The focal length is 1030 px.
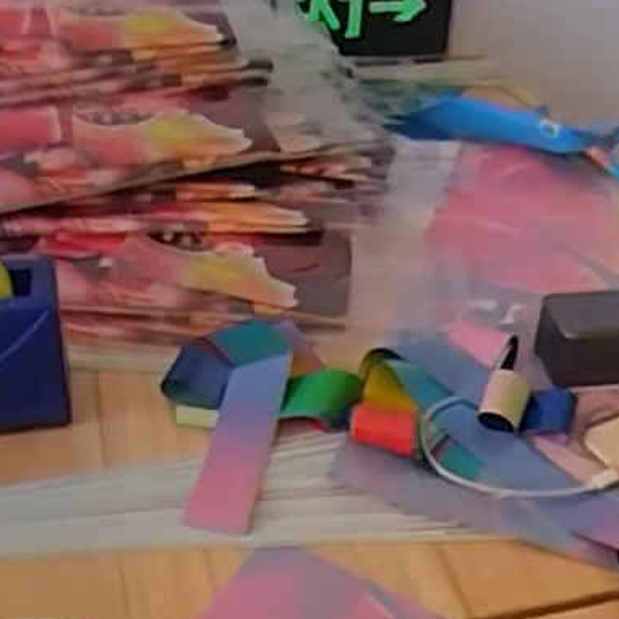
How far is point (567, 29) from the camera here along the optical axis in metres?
1.539

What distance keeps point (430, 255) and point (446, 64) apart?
42.6 cm

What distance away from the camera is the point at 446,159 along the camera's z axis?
3.287 ft

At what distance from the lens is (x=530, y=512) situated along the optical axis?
0.650m

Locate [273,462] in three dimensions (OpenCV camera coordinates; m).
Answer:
(-0.024, 0.096, 0.664)

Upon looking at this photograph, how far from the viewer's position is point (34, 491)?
0.640 m

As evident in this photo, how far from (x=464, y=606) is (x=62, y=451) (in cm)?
27.4

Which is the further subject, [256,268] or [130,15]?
[130,15]

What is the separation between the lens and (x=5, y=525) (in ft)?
2.010

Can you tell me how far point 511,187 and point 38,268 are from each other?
19.10 inches

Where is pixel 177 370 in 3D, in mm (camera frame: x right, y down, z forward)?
(-92, 42, 723)

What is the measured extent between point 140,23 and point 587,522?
556mm

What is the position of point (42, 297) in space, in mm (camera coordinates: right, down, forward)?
(-171, -8, 657)

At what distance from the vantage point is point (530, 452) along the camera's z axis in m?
0.690

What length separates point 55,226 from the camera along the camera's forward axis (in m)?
0.810

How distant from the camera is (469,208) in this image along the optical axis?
92.2 cm

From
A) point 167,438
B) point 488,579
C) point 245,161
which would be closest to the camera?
point 488,579

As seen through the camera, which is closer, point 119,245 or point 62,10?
point 119,245

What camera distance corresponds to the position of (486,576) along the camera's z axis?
0.612m

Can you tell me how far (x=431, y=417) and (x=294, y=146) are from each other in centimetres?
29.0

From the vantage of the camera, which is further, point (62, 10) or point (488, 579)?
point (62, 10)

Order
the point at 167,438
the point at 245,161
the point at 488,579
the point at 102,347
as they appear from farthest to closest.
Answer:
the point at 245,161
the point at 102,347
the point at 167,438
the point at 488,579

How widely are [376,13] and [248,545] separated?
2.431 feet
